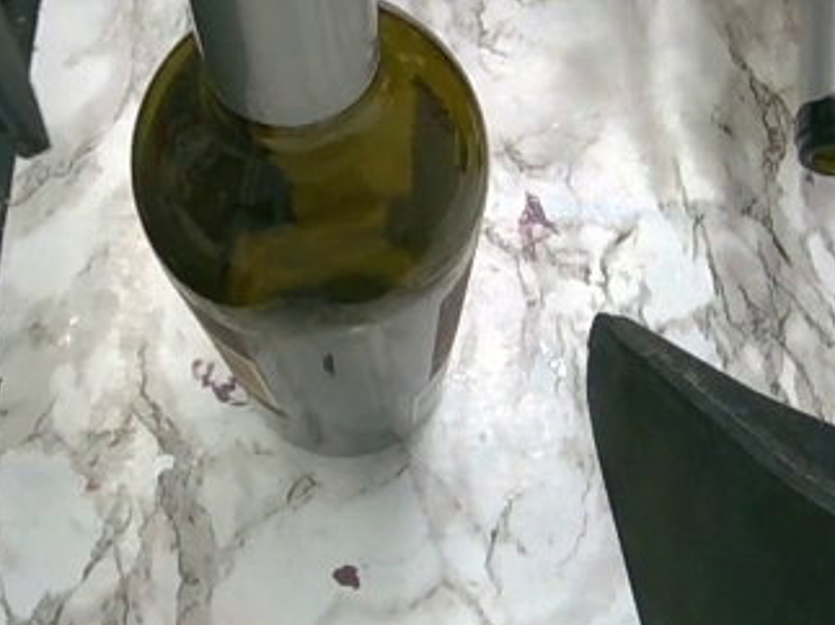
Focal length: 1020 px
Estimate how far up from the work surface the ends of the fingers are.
I'd estimate 8.9 in.
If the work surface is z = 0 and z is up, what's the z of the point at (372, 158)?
Its height is 8.3 in.
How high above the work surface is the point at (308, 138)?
It's 8.7 in up.
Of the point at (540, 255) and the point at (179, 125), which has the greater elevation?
It's the point at (179, 125).
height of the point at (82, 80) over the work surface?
Its height is 0.0 in.
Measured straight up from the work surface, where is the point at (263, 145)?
It's 8.6 in up.
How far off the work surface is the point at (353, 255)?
Its height is 7.6 in.
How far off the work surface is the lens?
The camera is at 14.6 in.
